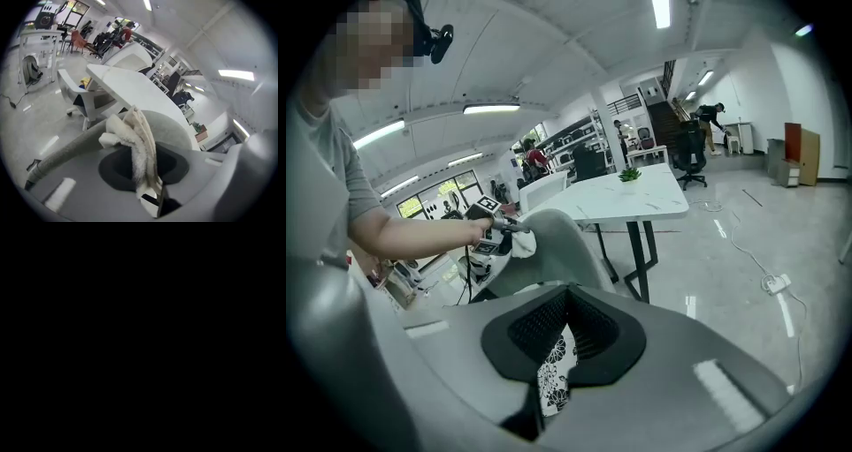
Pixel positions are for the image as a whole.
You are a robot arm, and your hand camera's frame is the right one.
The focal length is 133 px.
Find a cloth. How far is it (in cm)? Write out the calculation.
Pixel: (522, 245)
Endpoints: (511, 245), (536, 245)
Apparent size = 536 - 511 = 25 px
True size ≈ 7.6 cm
Depth = focal length · true size / apparent size = 133 · 7.6 / 25 = 40.4 cm
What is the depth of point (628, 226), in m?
0.51
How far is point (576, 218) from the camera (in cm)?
40.0
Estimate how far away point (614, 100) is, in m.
6.07
